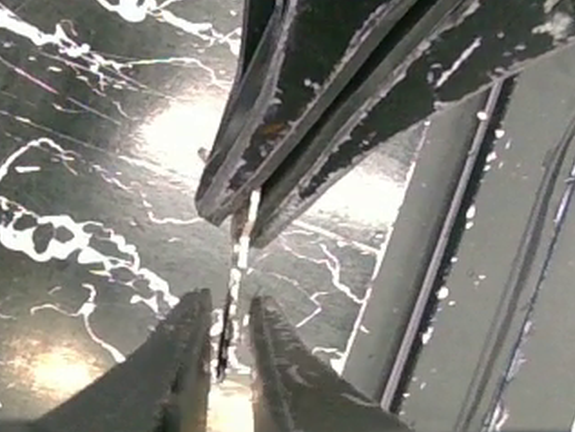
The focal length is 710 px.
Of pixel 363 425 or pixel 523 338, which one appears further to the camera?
pixel 523 338

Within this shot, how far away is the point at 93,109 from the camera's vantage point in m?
0.356

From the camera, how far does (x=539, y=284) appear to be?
44.3 centimetres

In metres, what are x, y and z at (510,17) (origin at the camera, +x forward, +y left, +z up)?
(0.091, -0.028, 0.025)

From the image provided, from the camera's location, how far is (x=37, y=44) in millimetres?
345

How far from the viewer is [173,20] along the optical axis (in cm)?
36.4

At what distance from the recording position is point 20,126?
13.60 inches

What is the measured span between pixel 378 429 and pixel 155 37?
31.6cm

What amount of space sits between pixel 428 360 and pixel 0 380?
242 millimetres

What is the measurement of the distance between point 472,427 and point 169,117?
0.854ft

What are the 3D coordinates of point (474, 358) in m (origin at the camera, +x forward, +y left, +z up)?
(0.436, -0.112, -0.086)

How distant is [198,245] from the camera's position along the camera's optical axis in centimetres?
37.9

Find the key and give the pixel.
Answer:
(233, 300)

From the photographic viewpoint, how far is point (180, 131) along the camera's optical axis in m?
0.371

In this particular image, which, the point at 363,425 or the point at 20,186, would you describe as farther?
the point at 20,186

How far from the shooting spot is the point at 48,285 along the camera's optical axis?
14.01 inches

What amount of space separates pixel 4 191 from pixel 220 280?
4.79 inches

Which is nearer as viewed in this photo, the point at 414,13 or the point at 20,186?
the point at 414,13
